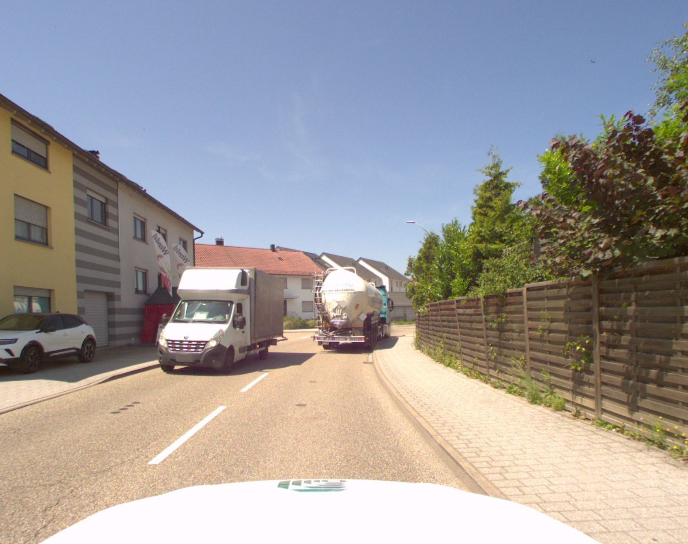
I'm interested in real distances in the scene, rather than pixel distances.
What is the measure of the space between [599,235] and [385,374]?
690cm

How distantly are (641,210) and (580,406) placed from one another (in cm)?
255

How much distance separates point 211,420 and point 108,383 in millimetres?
4433

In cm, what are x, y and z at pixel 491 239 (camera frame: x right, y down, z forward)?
(409, -85, 1255)

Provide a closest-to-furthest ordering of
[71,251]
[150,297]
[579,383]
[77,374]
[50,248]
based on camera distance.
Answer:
[579,383] < [77,374] < [50,248] < [71,251] < [150,297]

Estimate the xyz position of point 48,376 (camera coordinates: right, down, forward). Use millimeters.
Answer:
(-7245, 2499, 9492)

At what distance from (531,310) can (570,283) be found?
1128mm

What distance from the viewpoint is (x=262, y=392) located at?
8.73 meters

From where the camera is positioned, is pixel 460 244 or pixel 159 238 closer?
pixel 460 244

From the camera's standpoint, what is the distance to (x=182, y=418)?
20.2ft

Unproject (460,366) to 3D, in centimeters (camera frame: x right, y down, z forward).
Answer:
(285, 235, 1066)

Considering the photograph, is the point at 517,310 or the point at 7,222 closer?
the point at 517,310

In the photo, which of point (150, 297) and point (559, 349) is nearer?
point (559, 349)

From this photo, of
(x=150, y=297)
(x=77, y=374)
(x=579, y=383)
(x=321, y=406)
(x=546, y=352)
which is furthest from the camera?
(x=150, y=297)

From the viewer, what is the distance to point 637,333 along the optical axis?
15.7ft

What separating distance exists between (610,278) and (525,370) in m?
2.26

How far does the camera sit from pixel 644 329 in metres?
4.65

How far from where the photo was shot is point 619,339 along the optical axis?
5.02 m

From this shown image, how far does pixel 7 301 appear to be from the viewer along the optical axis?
39.2 feet

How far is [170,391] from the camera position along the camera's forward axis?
8420 millimetres

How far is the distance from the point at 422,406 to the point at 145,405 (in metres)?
4.84

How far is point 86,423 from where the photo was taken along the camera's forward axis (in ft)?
18.6

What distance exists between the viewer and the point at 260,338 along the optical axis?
1406cm
